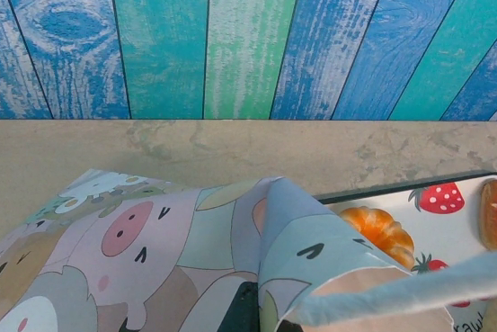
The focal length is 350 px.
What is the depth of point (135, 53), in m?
0.40
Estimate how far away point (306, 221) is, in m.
0.12
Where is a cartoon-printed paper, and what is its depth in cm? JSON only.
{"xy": [139, 285], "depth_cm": 15.5}
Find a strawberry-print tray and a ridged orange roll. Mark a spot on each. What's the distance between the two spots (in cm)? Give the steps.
Strawberry-print tray: at (439, 211), depth ≈ 42.6 cm
Ridged orange roll: at (375, 223), depth ≈ 34.7 cm
Offset across the image ≈ 10.5 cm
Depth offset = 42.6 - 34.7 = 7.9 cm
Straight-line distance = √(offset across the image² + depth offset²) = √(10.5² + 7.9²) = 13.1 cm
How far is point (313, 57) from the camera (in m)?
0.44
